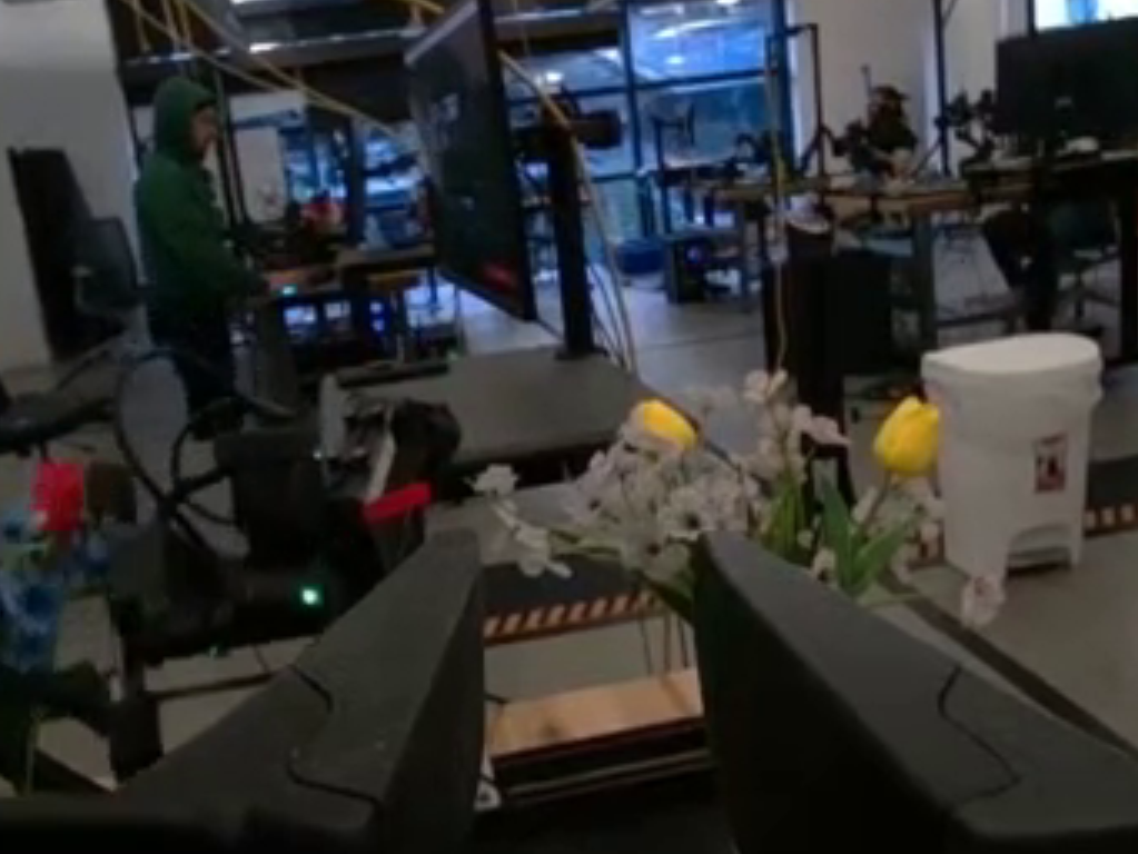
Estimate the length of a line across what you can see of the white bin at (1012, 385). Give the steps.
True span ≈ 61.3 cm
Edge pixels: (1007, 337), (1036, 562)
Apparent span = √((1036 - 1007)² + (562 - 337)²) = 227 px
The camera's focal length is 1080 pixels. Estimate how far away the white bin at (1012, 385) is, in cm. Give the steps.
Distance from the camera = focal length · true span / apparent span = 1080 · 61.3 / 227 = 291.6 cm
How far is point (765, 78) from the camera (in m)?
5.759
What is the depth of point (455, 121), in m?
1.364
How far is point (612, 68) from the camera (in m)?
5.912
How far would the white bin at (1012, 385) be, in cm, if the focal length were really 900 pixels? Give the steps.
Distance from the camera = focal length · true span / apparent span = 900 · 61.3 / 227 = 243.0 cm
